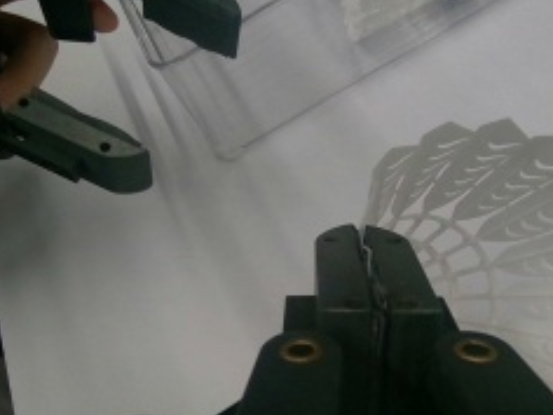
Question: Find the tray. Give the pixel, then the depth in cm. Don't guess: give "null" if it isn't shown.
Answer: (x=289, y=94), 31 centimetres

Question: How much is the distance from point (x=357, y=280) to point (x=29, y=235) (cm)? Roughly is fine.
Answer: 28 centimetres.

